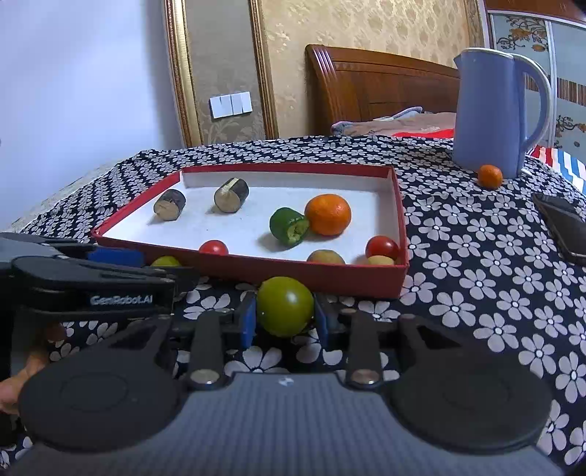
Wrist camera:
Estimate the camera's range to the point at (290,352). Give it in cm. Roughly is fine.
Somewhere near 15 cm.
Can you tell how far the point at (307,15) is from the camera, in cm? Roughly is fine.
It's 105 cm away.
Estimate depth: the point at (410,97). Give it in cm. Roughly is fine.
The camera is 142 cm from the point at (410,97).
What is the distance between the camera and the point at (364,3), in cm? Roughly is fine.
It's roughly 114 cm from the lens.
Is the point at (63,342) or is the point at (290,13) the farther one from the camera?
The point at (290,13) is further away.
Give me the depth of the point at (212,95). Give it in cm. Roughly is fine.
About 99 cm.
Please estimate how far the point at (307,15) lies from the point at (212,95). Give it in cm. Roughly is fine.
Best guess: 67 cm.
